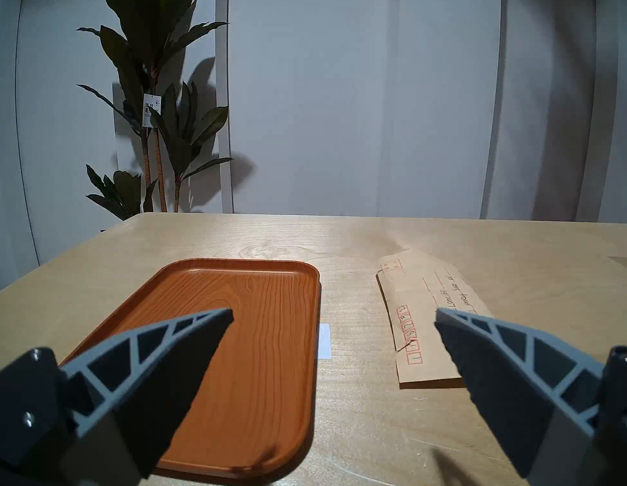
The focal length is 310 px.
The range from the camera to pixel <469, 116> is 4.4 feet.
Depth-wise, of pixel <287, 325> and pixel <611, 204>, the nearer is pixel <287, 325>.
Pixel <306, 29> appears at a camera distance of 4.5 feet.
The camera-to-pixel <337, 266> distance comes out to 1.2 feet.
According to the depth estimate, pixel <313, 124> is 5.0 feet from the camera.
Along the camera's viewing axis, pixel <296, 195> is 5.4 feet out.
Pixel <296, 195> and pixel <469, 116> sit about 3.1 feet from each other.
